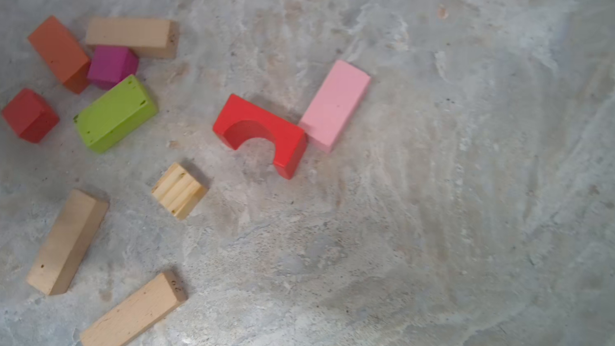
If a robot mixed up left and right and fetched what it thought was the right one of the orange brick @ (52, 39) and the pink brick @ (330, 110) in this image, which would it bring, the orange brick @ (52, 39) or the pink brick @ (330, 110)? The orange brick.
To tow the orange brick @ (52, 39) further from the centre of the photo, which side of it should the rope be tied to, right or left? Left.
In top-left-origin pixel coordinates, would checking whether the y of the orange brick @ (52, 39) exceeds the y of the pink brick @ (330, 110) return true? No.
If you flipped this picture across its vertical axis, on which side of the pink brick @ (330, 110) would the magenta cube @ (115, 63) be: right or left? Right.
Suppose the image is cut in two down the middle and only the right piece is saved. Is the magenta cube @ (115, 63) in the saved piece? No.
